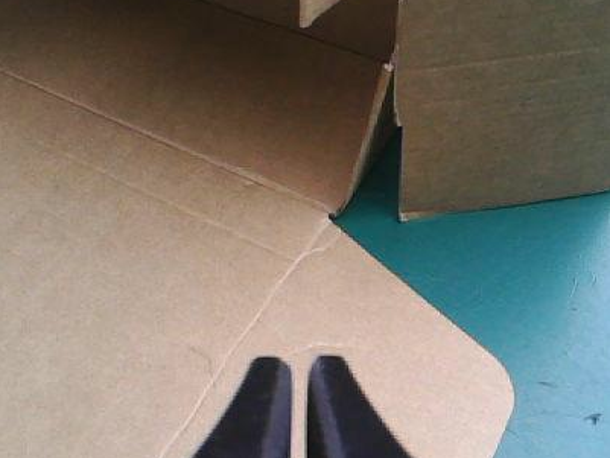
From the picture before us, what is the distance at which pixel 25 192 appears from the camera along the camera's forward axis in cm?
33.8

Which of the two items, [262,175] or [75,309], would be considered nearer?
[75,309]

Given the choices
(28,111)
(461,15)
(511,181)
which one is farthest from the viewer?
(28,111)

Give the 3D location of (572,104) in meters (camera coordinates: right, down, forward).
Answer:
(0.098, -0.046, 0.278)

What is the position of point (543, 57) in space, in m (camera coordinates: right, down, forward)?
(0.081, -0.058, 0.256)

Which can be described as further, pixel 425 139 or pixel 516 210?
pixel 516 210

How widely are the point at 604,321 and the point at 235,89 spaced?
19.9 centimetres

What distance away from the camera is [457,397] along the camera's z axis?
276mm

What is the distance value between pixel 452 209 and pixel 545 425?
0.316 ft

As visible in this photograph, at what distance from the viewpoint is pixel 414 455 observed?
0.265 metres

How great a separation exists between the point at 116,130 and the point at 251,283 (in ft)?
0.364

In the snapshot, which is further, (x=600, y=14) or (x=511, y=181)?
(x=511, y=181)

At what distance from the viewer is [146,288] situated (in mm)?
306

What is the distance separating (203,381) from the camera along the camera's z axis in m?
0.282

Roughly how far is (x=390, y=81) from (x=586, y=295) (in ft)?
0.378

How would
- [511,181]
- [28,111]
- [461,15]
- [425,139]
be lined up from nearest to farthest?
[461,15]
[425,139]
[511,181]
[28,111]

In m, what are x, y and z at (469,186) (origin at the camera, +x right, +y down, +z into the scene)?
(0.068, -0.018, 0.311)

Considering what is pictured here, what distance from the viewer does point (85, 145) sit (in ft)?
1.160

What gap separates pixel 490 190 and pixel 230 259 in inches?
4.43

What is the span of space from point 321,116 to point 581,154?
12.0cm

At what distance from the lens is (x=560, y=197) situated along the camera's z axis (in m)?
0.326

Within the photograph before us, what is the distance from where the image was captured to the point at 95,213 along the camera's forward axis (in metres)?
0.330

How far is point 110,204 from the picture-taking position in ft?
1.089
